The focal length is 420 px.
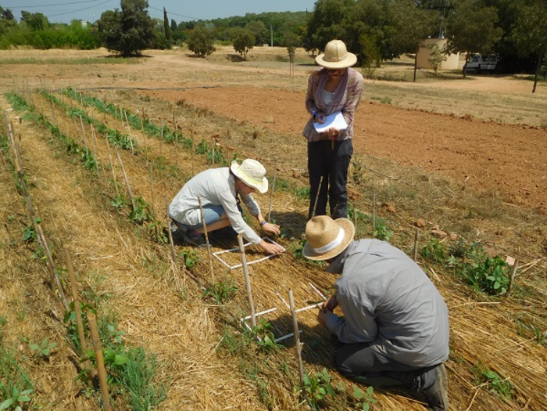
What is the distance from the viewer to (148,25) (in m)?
40.3

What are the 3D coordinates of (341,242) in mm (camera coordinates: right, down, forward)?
(392, 210, 2422)

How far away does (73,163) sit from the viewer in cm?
628

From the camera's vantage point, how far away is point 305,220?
15.7 ft

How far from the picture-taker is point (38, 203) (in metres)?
4.97

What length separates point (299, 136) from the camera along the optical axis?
358 inches

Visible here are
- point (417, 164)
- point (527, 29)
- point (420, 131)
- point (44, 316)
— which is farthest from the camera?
point (527, 29)

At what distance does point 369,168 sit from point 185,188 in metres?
3.87

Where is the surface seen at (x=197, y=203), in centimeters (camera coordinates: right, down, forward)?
(-69, -2, 382)

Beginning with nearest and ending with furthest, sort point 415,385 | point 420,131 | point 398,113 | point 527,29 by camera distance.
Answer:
point 415,385, point 420,131, point 398,113, point 527,29

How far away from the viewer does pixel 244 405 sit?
96.6 inches

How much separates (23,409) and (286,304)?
180 cm

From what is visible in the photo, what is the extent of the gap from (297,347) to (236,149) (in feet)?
19.0

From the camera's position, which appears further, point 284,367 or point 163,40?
point 163,40

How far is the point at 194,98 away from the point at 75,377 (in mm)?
12934

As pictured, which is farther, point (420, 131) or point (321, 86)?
point (420, 131)

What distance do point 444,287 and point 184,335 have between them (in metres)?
2.12

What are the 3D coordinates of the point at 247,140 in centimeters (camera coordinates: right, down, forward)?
(-53, -131, 852)

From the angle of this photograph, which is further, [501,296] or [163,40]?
[163,40]

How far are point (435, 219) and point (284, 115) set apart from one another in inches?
286

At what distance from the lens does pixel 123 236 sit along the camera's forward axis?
4.25 meters

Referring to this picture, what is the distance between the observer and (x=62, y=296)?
9.80ft

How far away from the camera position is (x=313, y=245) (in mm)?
2438
